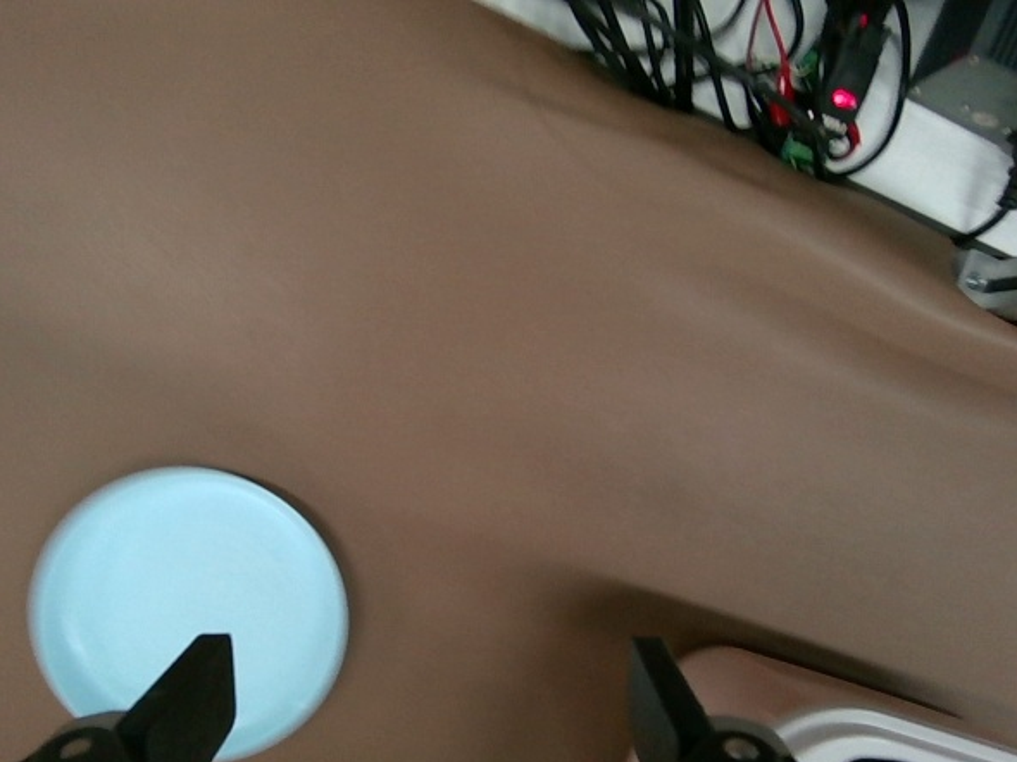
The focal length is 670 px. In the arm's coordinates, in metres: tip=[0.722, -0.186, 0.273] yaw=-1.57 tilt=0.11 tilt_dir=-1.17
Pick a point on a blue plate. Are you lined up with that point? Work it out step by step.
Blue plate: pixel (190, 609)
Spot straight below the gripper: (414, 498)
Gap right in the picture ≈ -0.144 m
Gap up in the picture ≈ -0.066 m
Picture right, in the arm's axes = (cos(yaw), sin(yaw)) = (cos(-1.57), sin(-1.57)) = (0.001, -1.000)
Picture up, in the arm's axes = (-sin(yaw), cos(yaw)) = (1.000, 0.001)
Move = gap right × picture right + gap up × picture up = -0.144 × (0.001, -1.000) + (-0.066) × (1.000, 0.001) = (-0.066, 0.144) m
New position = tip + move = (0.722, -0.186) + (-0.066, 0.144) = (0.656, -0.042) m
Length of the move = √((-0.066)² + 0.144²) = 0.158 m
Lined up (within 0.02 m)? 0.158 ≥ 0.02, so no
